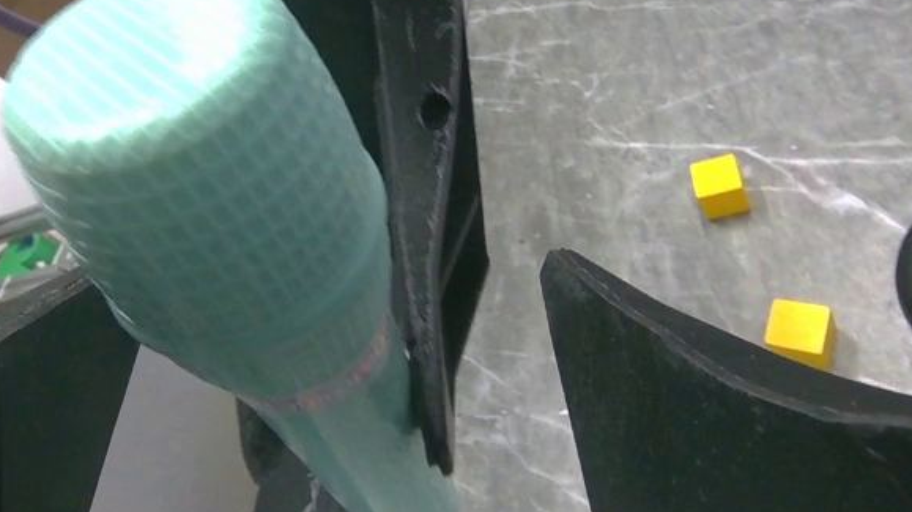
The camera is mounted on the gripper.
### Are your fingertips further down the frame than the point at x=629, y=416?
no

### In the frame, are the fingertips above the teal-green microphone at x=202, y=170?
no

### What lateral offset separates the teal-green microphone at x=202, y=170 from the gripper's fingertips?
left: 0.5 inches

